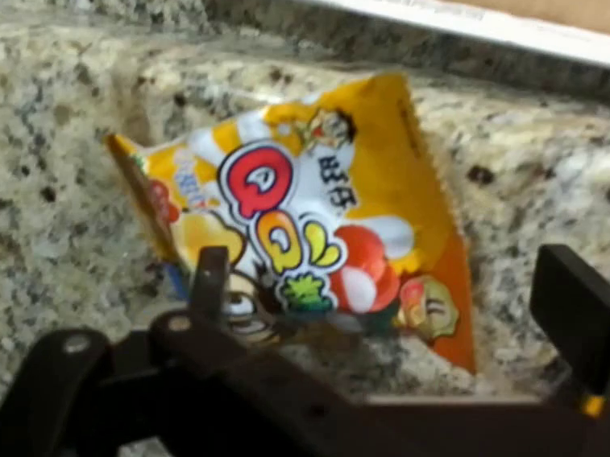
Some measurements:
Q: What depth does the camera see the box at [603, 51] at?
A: 22.8 centimetres
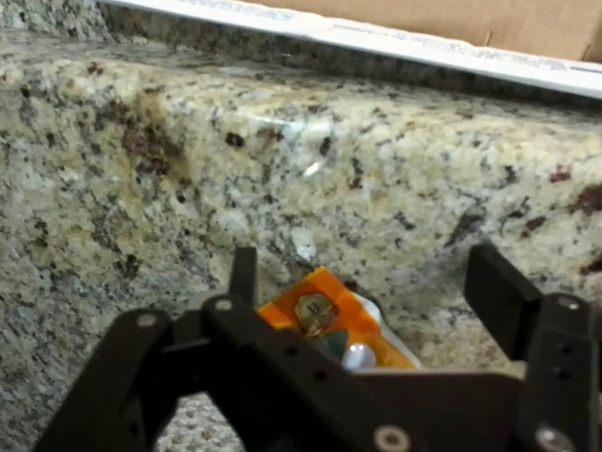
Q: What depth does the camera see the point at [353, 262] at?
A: 17.9 centimetres
